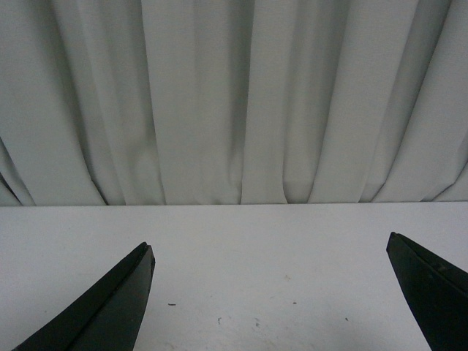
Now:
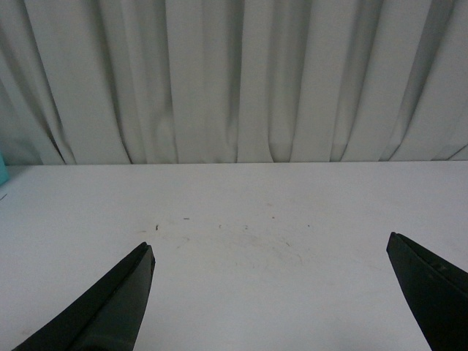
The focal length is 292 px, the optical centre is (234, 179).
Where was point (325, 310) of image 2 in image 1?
[323, 310]
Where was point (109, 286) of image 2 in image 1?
on the gripper
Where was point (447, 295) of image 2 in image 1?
on the gripper
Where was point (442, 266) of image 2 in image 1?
on the gripper
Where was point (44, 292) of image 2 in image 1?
[43, 293]
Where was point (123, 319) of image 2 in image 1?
on the gripper
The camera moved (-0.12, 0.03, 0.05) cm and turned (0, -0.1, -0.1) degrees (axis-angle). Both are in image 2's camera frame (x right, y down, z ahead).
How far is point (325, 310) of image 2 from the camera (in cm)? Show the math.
Match in image 1: (323, 310)
Lens distortion: small
With the camera's turn undone = (323, 310) rotated by (0, 0.1, 0.1) degrees = (323, 310)
Disparity in x = 323 − 325 = -2 px, too small to triangulate
Estimated depth ≈ 36.7 cm
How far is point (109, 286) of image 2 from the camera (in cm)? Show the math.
Match in image 1: it moves with the camera, so can't triangulate
Estimated depth ≈ 8.0 cm
